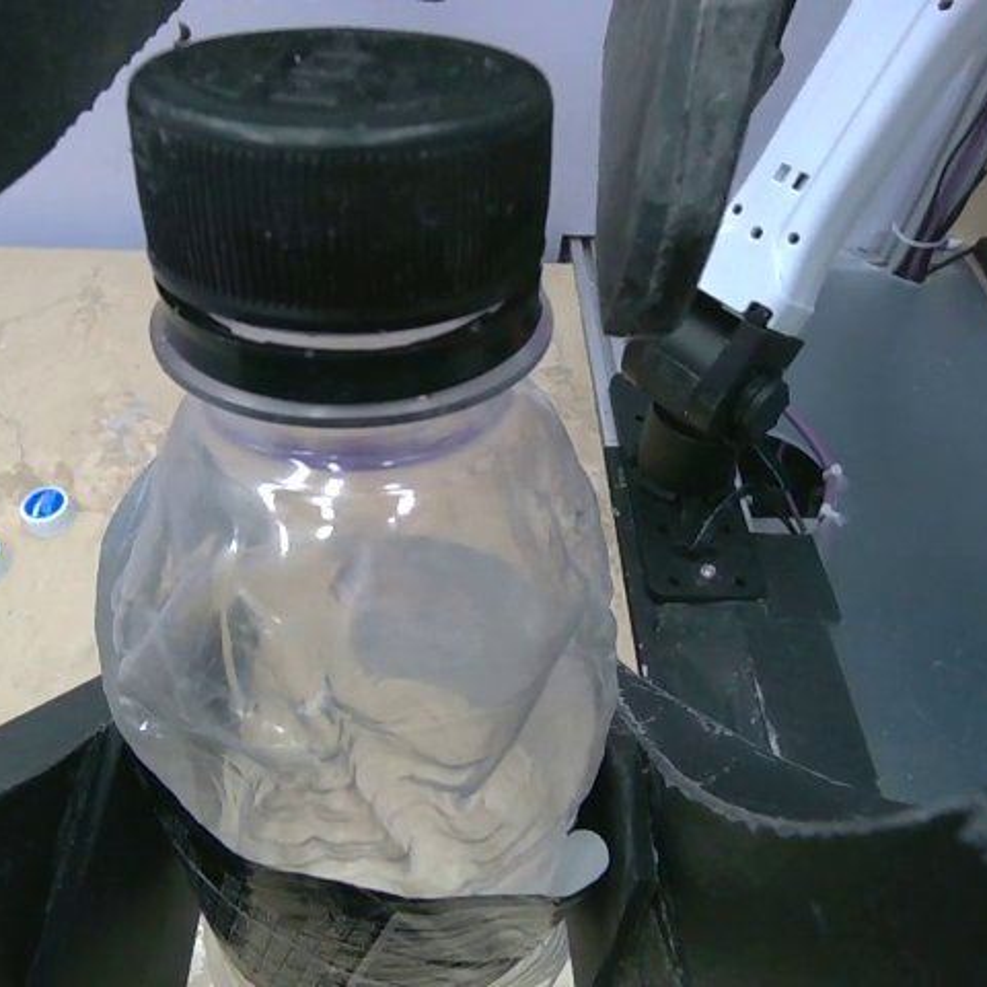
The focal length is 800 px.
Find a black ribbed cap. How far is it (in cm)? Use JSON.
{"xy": [344, 179], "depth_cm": 5.3}
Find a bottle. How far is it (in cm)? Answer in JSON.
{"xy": [358, 646], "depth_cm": 6.8}
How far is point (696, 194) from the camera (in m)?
0.06
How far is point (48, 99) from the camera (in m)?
0.07
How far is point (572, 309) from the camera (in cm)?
67.1
